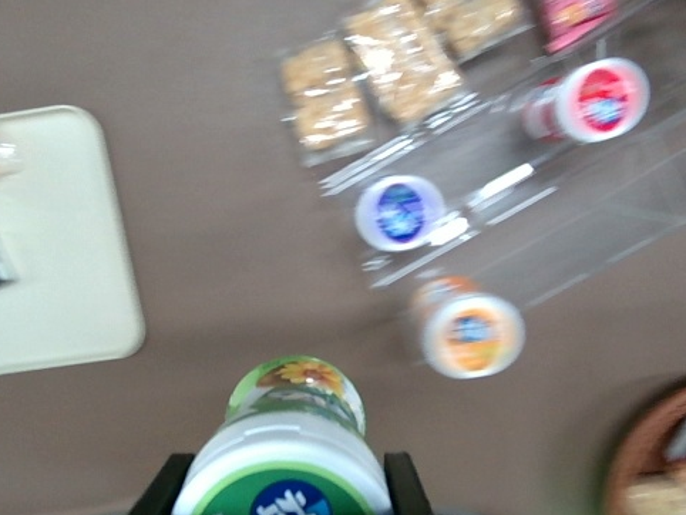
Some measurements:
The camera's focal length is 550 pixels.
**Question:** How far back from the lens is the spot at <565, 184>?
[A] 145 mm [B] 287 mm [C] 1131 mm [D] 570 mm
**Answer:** D

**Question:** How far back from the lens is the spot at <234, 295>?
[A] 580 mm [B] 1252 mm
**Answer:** A

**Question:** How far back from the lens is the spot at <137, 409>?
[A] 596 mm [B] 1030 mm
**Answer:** A

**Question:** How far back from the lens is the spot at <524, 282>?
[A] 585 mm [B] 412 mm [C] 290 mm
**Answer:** A

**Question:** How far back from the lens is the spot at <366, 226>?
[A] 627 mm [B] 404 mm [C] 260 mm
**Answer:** B

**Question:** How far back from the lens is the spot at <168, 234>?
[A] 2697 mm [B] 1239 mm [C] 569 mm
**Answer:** C

